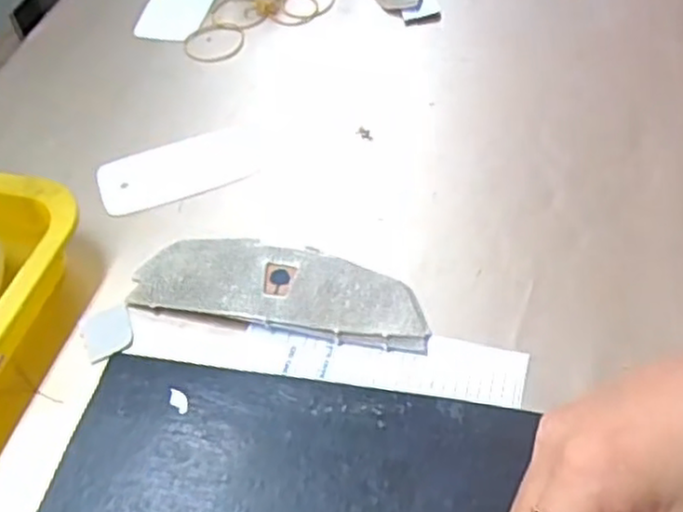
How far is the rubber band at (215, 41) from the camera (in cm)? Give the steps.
Endpoints: (183, 45), (245, 39)
Physical span ≈ 5.0 cm
Span in the image = sqrt((245 - 183)^2 + (45 - 39)^2) = 62 px
Focal length ≈ 730 px
Distance from the camera = focal length * physical span / span in the image = 730 * 5.0 / 62 = 58.9 cm
